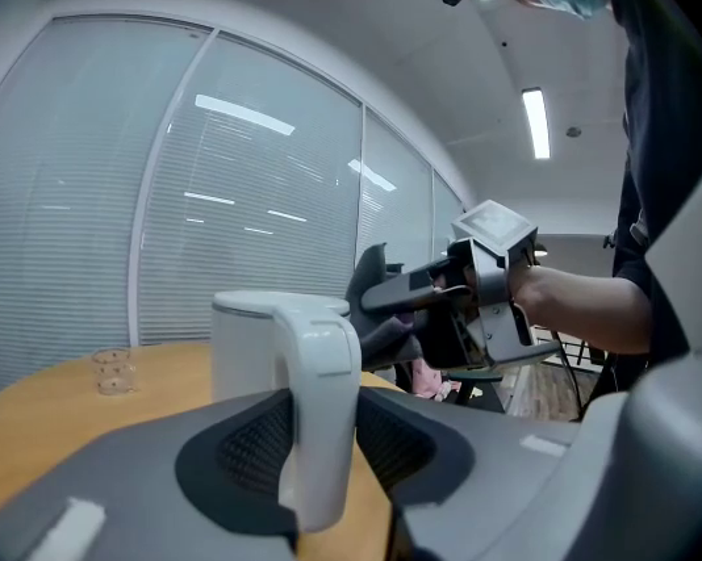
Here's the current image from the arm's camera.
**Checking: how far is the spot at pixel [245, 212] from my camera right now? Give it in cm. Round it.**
~77 cm

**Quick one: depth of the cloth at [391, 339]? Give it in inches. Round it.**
~7 in

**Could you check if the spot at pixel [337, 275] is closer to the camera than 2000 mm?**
yes

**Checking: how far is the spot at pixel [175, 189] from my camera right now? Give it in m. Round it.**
~0.56 m

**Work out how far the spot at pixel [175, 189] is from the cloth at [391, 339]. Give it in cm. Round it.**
~90 cm

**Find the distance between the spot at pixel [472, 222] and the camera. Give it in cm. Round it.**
~19 cm

